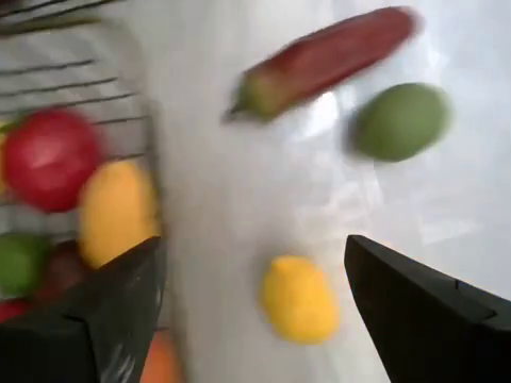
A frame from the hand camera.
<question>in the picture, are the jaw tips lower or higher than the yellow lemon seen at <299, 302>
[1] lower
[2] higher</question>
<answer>2</answer>
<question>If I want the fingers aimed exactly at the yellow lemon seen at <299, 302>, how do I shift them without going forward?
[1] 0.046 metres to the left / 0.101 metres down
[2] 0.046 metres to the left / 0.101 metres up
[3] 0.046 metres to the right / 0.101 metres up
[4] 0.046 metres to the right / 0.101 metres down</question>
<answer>4</answer>
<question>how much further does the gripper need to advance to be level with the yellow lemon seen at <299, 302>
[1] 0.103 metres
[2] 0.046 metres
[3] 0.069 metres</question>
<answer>1</answer>
